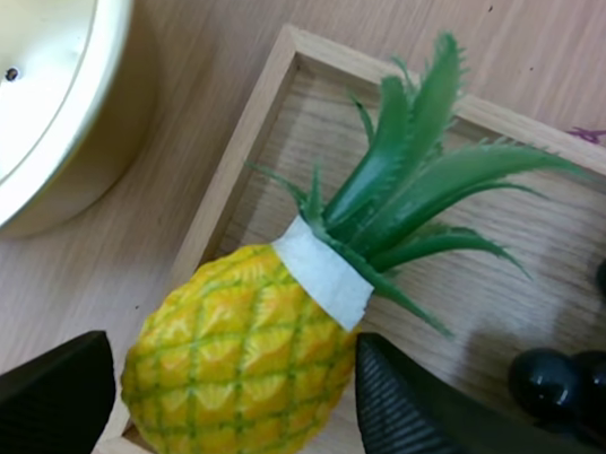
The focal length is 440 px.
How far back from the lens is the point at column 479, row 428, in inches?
Looks like 2.6 in.

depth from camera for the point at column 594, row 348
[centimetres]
Roughly 15.4 cm.

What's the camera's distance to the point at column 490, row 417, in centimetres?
Around 7.1 cm.

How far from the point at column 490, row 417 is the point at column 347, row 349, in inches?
Just about 1.6 in.

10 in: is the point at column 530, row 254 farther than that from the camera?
no

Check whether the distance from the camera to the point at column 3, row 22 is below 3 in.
no

